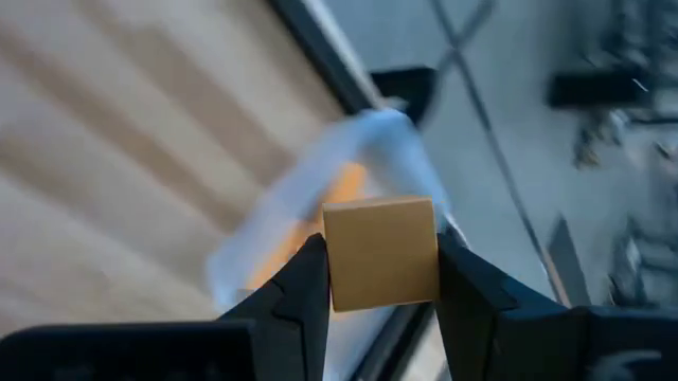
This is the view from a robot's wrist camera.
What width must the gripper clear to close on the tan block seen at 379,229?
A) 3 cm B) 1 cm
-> A) 3 cm
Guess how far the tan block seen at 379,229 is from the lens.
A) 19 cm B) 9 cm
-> B) 9 cm
